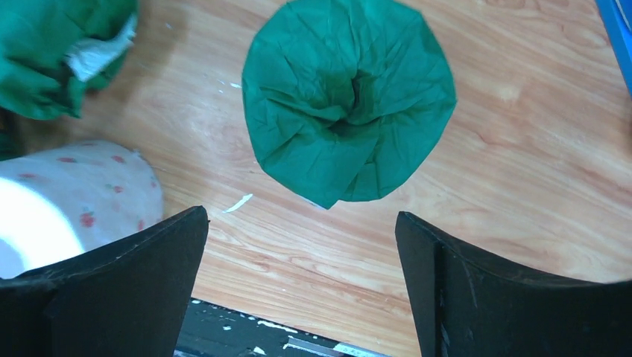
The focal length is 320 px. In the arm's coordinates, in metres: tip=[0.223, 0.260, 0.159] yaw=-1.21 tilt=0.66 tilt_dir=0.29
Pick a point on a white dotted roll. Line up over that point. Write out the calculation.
White dotted roll: at (68, 193)
Going straight down, the gripper lands at: (299, 197)
Gap right in the image ≈ -0.139 m
Gap up in the image ≈ 0.000 m
Image right, in the arm's axes = (cos(yaw), sin(yaw)) = (cos(-1.21), sin(-1.21)) = (0.353, -0.936)
Image up, in the arm's axes = (-sin(yaw), cos(yaw)) = (0.936, 0.353)
Move = gap right × image right + gap up × image up = -0.139 × (0.353, -0.936) + 0.000 × (0.936, 0.353) = (-0.049, 0.130) m
Goal = tip + move = (0.223, 0.260) + (-0.049, 0.130) = (0.174, 0.390) m
Length of the move = √((-0.049)² + 0.130²) = 0.139 m
Lined up before the move (within 0.02 m)? 0.139 ≥ 0.02, so no
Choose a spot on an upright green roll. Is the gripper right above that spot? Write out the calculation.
Upright green roll: at (349, 100)
Going straight down, the gripper lands at: (299, 197)
Gap right in the image ≈ 0.027 m
Gap up in the image ≈ 0.052 m
Image right, in the arm's axes = (cos(yaw), sin(yaw)) = (cos(-1.21), sin(-1.21)) = (0.353, -0.936)
Image up, in the arm's axes = (-sin(yaw), cos(yaw)) = (0.936, 0.353)
Move = gap right × image right + gap up × image up = 0.027 × (0.353, -0.936) + 0.052 × (0.936, 0.353) = (0.058, -0.007) m
Goal = tip + move = (0.223, 0.260) + (0.058, -0.007) = (0.281, 0.253) m
Length of the move = √(0.058² + (-0.007)²) = 0.058 m
Lined up (within 0.02 m)? 0.058 ≥ 0.02, so no
